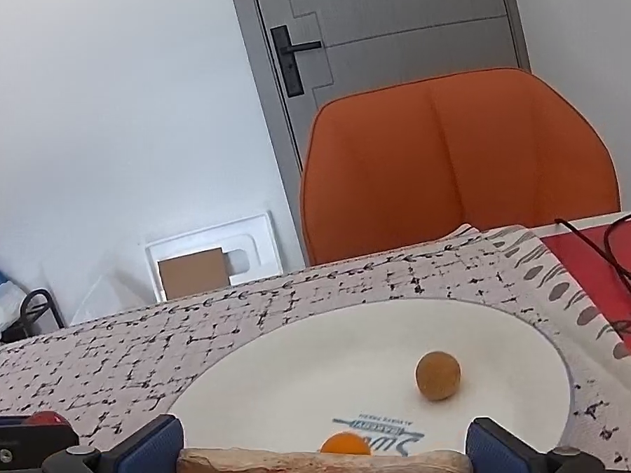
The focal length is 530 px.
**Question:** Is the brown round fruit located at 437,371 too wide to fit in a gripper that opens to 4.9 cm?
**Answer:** No

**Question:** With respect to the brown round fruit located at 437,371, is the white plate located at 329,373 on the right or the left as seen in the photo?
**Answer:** left

